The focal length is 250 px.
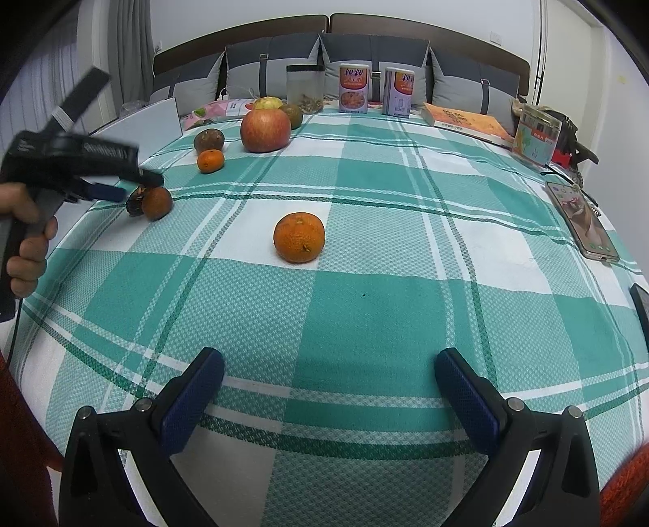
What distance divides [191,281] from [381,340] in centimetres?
12.0

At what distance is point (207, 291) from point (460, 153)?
38.8cm

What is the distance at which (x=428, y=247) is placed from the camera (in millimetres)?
164

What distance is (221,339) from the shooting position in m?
0.117

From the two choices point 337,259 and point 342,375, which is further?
point 337,259

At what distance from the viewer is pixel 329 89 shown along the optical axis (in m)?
1.046

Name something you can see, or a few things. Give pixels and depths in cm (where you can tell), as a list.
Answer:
- box (536,140)
- book (467,122): 41.9 cm
- jar (305,88): 42.4 cm
- lone orange (299,237): 14.2 cm
- phone (582,221)

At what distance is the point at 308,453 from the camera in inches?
3.24

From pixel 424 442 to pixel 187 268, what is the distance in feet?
0.555

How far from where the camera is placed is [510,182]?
0.846 ft

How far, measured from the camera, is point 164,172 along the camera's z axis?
0.903ft

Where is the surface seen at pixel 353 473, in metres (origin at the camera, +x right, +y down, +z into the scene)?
(0.010, 0.077, 0.076)

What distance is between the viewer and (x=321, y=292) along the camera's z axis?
0.139 meters

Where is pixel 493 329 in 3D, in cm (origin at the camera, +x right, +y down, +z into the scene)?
(9.6, 2.9, 12.0)

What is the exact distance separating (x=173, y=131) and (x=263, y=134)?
1.063 feet

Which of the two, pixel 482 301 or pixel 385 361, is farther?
pixel 482 301

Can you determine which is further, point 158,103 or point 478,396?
point 158,103

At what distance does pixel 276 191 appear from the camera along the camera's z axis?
0.215 meters
